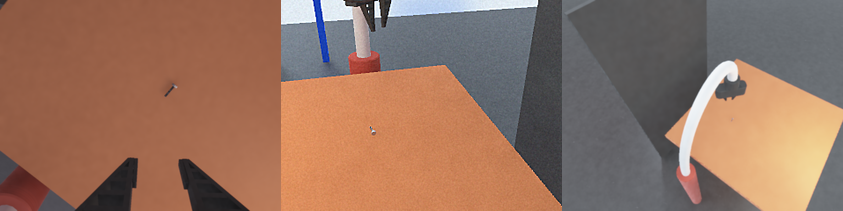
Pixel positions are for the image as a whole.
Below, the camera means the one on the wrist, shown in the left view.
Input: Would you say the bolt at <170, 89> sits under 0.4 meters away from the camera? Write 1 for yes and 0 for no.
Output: 1
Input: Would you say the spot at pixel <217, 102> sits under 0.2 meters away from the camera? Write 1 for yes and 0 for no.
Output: 0
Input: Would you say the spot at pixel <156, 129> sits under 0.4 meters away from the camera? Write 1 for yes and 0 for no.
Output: 1
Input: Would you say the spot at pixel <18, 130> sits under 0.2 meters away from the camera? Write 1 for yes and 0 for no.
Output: 0
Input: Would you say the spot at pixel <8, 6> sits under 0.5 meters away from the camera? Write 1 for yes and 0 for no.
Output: 1
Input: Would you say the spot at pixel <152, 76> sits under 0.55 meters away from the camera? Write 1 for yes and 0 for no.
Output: 1
